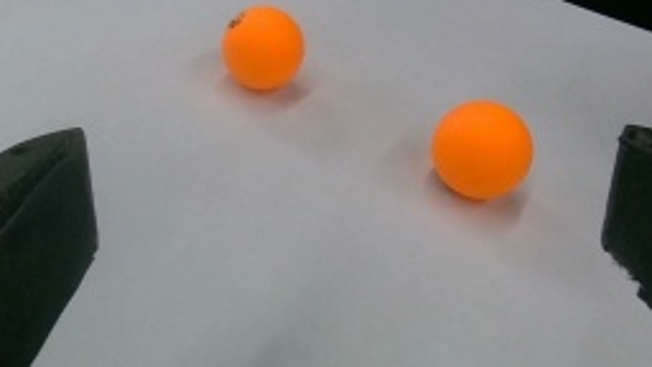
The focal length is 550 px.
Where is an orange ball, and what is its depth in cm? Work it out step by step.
Pixel: (482, 143)
Endpoints: (434, 149), (533, 149)
Size in pixels = 533 − 434 = 99 px
Real size ≈ 3.8 cm
Distance = focal length × real size / size in pixels = 550 × 3.8 / 99 = 21.1 cm
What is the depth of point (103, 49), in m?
0.286
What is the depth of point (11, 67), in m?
0.262
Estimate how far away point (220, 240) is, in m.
0.197
